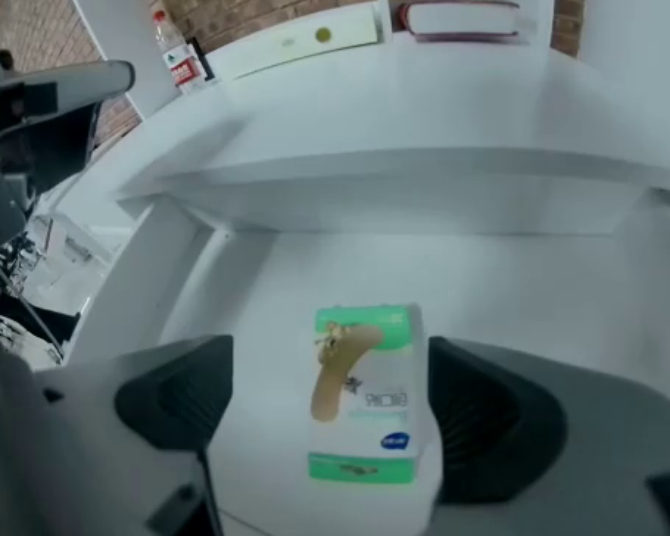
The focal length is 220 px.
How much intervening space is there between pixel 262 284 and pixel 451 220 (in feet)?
0.647

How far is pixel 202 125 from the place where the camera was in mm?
192

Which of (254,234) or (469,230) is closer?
(469,230)

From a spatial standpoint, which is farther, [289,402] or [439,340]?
[289,402]

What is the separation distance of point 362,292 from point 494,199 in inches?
5.47

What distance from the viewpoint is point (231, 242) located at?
0.272 m

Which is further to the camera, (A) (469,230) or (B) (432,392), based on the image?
(A) (469,230)

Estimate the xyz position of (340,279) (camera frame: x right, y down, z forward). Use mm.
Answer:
(6, 11, 213)

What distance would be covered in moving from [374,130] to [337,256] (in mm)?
137

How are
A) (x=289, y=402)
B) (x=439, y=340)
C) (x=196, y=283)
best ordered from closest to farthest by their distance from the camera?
(x=439, y=340) → (x=289, y=402) → (x=196, y=283)

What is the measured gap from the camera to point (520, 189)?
5.64 inches

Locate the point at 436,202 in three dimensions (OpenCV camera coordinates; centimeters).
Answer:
(8.8, -5.4, 17.6)

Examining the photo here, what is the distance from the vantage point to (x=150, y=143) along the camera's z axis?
22.8cm

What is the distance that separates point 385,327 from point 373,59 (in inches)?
11.60

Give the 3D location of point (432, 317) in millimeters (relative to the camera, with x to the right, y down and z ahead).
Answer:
(79, 42, 176)

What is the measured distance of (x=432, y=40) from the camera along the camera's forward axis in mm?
218

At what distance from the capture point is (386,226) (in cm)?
21.5

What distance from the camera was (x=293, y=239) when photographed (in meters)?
0.251

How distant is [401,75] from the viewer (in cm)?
15.0

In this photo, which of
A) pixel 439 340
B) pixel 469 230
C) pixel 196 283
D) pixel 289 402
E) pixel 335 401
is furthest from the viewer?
pixel 196 283

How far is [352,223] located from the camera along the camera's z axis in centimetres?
22.0

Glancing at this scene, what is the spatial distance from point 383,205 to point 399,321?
0.099 meters
